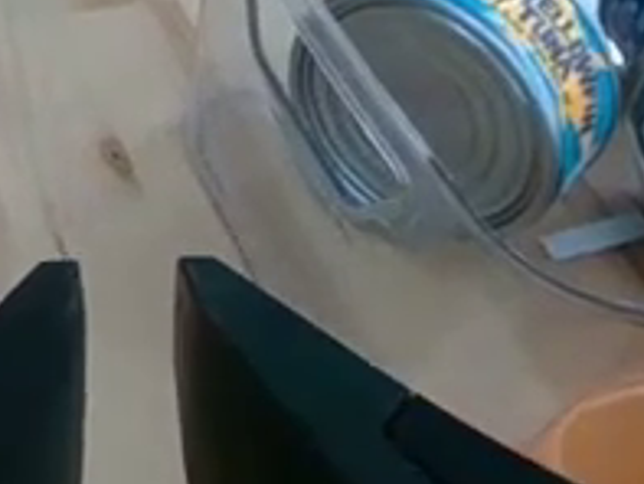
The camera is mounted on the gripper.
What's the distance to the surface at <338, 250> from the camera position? 33.5 centimeters
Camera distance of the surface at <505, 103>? 28.8 centimeters
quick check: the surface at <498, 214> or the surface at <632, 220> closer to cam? The surface at <498, 214>
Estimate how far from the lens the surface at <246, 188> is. 34.0 centimeters
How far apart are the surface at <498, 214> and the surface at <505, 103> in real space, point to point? 3.6 centimeters
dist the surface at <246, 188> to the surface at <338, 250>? 3.4 centimeters
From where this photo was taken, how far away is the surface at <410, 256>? 34.3 centimeters
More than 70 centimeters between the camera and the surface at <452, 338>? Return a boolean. False
